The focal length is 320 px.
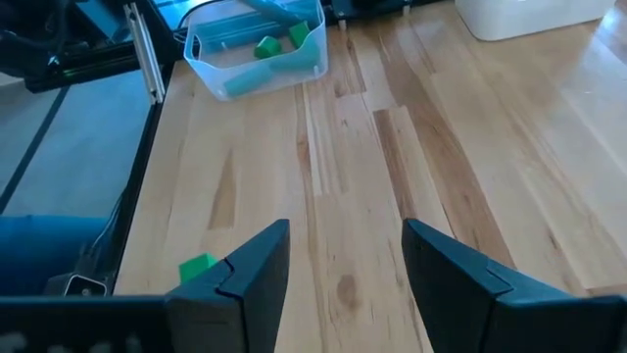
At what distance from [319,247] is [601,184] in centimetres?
28.6

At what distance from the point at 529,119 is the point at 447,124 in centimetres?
9.2

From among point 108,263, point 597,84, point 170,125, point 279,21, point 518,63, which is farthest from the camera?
point 279,21

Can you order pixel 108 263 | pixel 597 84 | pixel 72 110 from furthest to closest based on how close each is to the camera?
1. pixel 72 110
2. pixel 597 84
3. pixel 108 263

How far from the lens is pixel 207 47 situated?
517 mm

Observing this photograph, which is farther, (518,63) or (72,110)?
(72,110)

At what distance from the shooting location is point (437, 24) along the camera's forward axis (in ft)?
1.632

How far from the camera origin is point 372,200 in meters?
0.345

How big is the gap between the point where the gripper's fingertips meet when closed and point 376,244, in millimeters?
219

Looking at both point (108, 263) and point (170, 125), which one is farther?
point (170, 125)

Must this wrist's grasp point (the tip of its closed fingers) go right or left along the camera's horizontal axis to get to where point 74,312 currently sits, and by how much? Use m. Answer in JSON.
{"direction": "left", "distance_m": 0.038}

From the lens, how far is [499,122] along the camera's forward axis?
1.229 feet

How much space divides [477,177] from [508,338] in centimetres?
31.6

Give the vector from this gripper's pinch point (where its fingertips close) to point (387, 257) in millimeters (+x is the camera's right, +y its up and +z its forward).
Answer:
(55, -59, 199)

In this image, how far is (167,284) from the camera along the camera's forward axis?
0.331 meters

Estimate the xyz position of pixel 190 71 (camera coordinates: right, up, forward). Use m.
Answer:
(-0.223, 0.182, 0.544)

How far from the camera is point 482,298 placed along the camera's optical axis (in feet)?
0.204

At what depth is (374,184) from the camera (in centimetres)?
35.6

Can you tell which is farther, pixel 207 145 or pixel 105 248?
pixel 207 145

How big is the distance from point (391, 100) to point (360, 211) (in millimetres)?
170

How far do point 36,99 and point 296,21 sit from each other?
2368mm

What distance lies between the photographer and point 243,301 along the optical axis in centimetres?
5.9

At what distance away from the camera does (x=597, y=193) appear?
308 millimetres

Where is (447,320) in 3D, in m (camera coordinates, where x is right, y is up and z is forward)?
(0.031, -0.035, 0.076)

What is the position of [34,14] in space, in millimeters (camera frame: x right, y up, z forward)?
(-481, 274, 531)

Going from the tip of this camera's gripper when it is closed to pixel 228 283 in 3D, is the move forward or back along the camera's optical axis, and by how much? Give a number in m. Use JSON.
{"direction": "back", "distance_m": 0.046}
